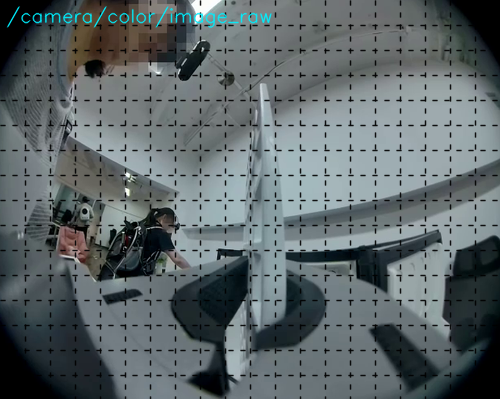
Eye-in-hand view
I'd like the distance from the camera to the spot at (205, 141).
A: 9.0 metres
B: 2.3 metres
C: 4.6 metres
B: 2.3 metres
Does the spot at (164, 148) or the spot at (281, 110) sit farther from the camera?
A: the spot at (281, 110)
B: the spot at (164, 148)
B: the spot at (164, 148)
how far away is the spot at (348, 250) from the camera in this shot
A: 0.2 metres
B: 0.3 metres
A: 0.2 metres
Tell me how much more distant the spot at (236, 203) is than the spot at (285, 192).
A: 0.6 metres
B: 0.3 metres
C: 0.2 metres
B: 0.3 metres
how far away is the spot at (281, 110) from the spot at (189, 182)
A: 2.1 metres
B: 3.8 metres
A: 2.1 metres
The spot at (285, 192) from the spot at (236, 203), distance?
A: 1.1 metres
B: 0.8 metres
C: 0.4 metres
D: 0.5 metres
D: 0.5 metres
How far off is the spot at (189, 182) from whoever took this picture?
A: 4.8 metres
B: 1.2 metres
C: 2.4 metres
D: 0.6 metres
C: 2.4 metres
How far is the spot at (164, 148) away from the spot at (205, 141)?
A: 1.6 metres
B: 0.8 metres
B: 0.8 metres
